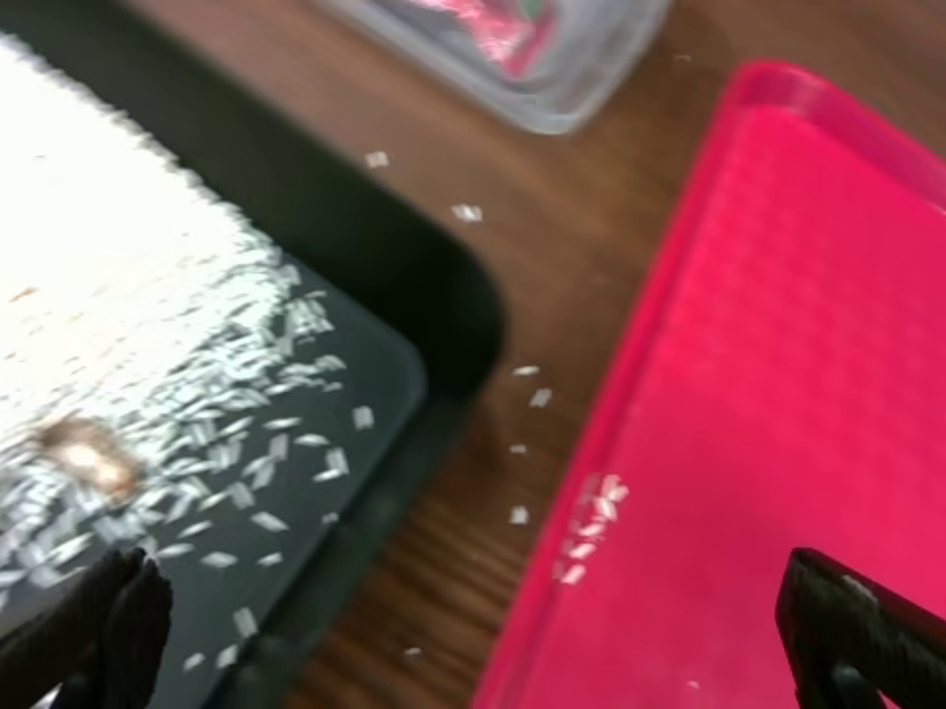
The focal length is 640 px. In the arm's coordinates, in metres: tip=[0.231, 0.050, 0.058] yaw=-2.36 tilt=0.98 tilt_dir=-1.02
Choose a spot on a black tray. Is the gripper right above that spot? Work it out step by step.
Black tray: at (336, 219)
Spot straight below the gripper: (373, 624)
Error right in the picture ≈ -0.023 m
Error up in the picture ≈ 0.116 m
Picture right, in the arm's axes = (cos(yaw), sin(yaw)) = (cos(-2.36), sin(-2.36)) = (-0.710, -0.704)
Picture up, in the arm's axes = (-sin(yaw), cos(yaw)) = (0.704, -0.710)
Move = error right · picture right + error up · picture up = -0.023 · (-0.710, -0.704) + 0.116 · (0.704, -0.710) = (0.098, -0.066) m
New position = tip + move = (0.231, 0.050) + (0.098, -0.066) = (0.329, -0.016) m
Distance to move = √(0.098² + (-0.066)²) = 0.118 m
Lined up (within 0.02 m)? 0.118 ≥ 0.02, so no
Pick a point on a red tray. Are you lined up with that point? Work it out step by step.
Red tray: at (852, 404)
Spot straight below the gripper: (373, 624)
Error right in the picture ≈ 0.178 m
Error up in the picture ≈ 0.084 m
Picture right, in the arm's axes = (cos(yaw), sin(yaw)) = (cos(-2.36), sin(-2.36)) = (-0.710, -0.704)
Picture up, in the arm's axes = (-sin(yaw), cos(yaw)) = (0.704, -0.710)
Move = error right · picture right + error up · picture up = 0.178 · (-0.710, -0.704) + 0.084 · (0.704, -0.710) = (-0.067, -0.185) m
New position = tip + move = (0.231, 0.050) + (-0.067, -0.185) = (0.164, -0.135) m
Distance to move = √((-0.067)² + (-0.185)²) = 0.197 m
Lined up (within 0.02 m)? 0.197 ≥ 0.02, so no
